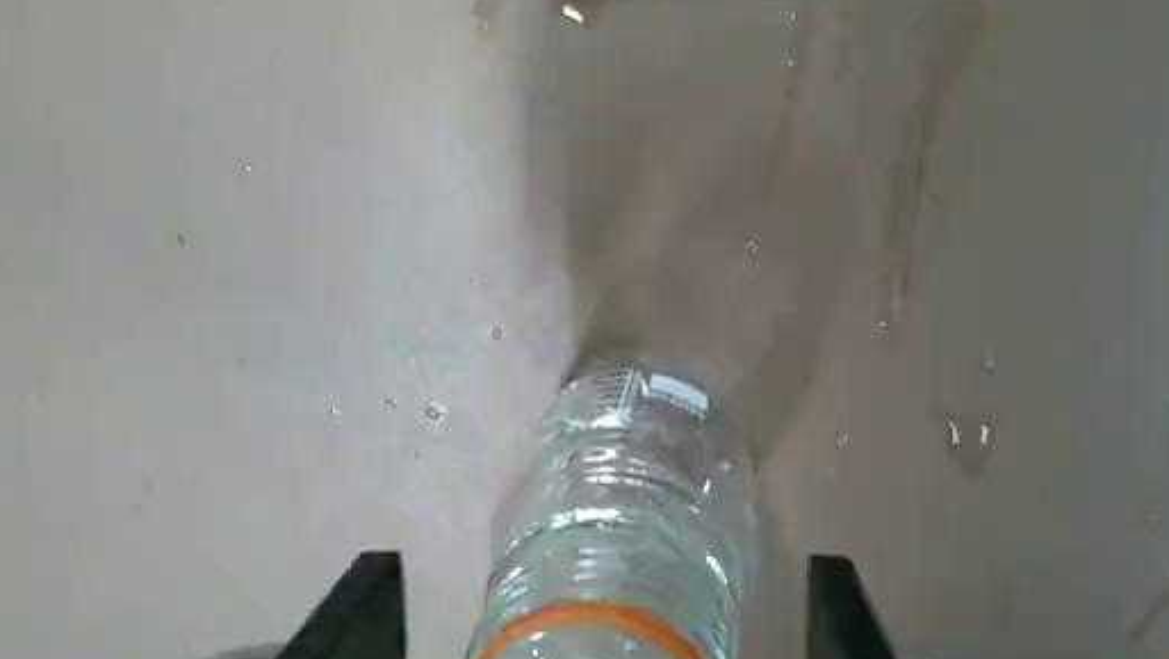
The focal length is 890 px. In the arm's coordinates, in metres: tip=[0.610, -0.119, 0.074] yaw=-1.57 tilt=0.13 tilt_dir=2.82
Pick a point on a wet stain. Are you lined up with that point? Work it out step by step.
Wet stain: pixel (953, 23)
Where the gripper would land: (608, 584)
Offset right in the picture ≈ 0.072 m
Offset up in the picture ≈ 0.097 m
Picture right, in the arm's axes = (cos(yaw), sin(yaw)) = (cos(-1.57), sin(-1.57)) = (0.001, -1.000)
Picture up, in the arm's axes = (-sin(yaw), cos(yaw)) = (1.000, 0.001)
Move = offset right × picture right + offset up × picture up = 0.072 × (0.001, -1.000) + 0.097 × (1.000, 0.001) = (0.097, -0.072) m
Goal = tip + move = (0.610, -0.119) + (0.097, -0.072) = (0.707, -0.191) m
Length of the move = √(0.097² + (-0.072)²) = 0.121 m
Lined up (within 0.02 m)? 0.121 ≥ 0.02, so no
